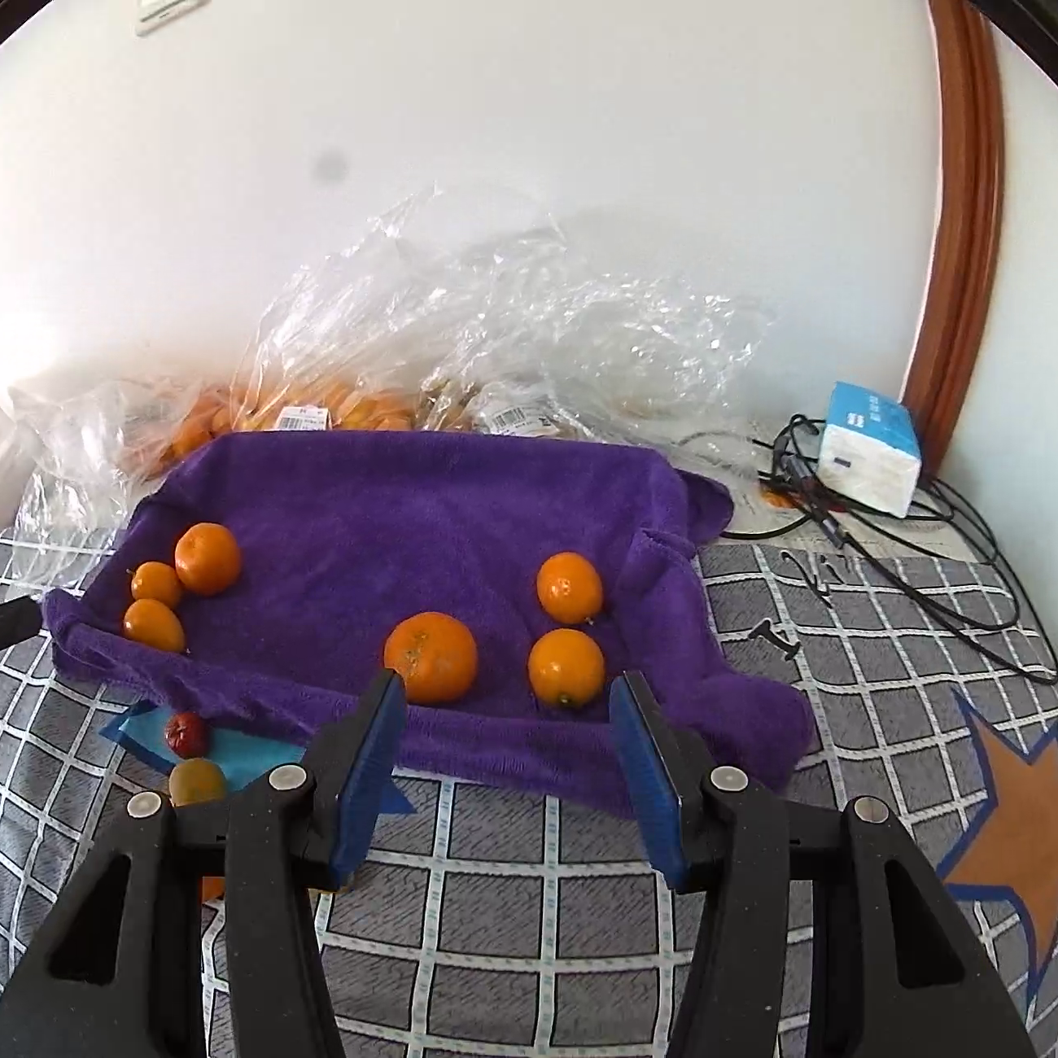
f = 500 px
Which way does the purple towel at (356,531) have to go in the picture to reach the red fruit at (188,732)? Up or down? Down.
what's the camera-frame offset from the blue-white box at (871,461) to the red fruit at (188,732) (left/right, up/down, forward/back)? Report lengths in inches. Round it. 17 in left, 6 in down, 5 in back.
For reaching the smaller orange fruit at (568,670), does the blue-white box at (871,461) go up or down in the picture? Down.
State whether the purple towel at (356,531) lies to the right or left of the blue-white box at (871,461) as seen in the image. Left.
